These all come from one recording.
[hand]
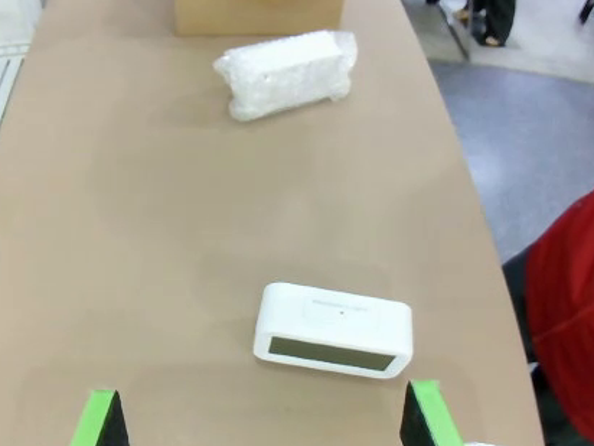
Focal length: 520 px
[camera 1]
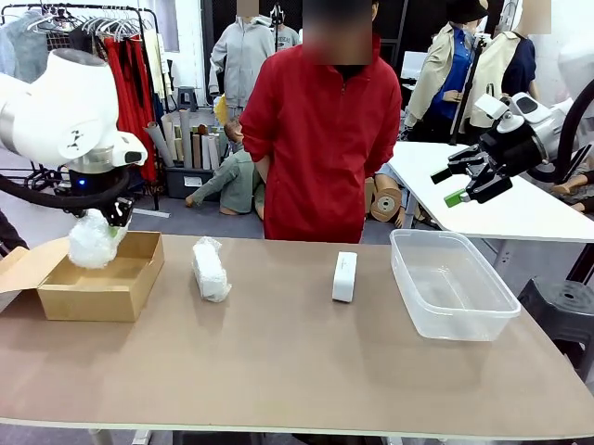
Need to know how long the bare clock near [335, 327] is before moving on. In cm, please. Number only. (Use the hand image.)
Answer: 13.5
